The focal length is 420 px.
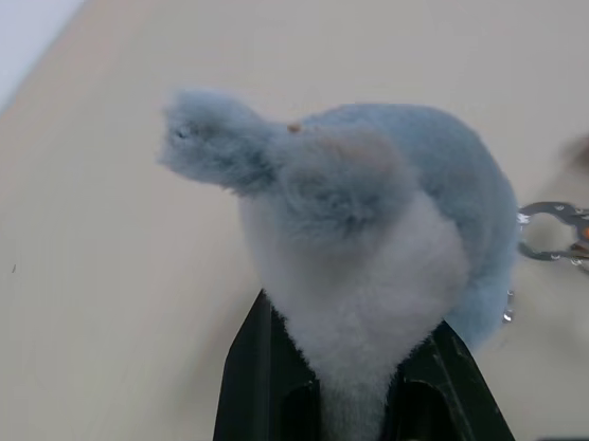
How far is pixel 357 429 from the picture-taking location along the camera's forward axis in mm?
65

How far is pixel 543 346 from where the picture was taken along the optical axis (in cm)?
10.9

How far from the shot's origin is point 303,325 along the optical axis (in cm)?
6.3

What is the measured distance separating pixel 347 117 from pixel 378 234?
2.3 cm

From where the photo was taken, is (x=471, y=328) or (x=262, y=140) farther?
(x=471, y=328)

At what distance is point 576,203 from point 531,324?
3.8 centimetres

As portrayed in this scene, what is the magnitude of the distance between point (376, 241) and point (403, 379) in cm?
2.0

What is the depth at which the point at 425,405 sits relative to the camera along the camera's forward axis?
61 millimetres

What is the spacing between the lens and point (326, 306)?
0.203ft

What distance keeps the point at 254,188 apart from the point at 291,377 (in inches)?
1.10

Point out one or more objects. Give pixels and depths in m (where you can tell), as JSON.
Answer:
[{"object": "small grey-blue plush toy", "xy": [372, 222]}, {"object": "metal clip", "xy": [572, 241], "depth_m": 0.118}]

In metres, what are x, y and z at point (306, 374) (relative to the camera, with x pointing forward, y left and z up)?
(0.061, -0.002, -0.023)

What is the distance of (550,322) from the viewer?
0.364 ft

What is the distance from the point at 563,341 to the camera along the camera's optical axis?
10.8 centimetres

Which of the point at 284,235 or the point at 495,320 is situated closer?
the point at 284,235

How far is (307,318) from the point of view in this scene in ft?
0.21

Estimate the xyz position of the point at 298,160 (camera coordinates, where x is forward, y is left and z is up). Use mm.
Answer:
(60, -1, 9)
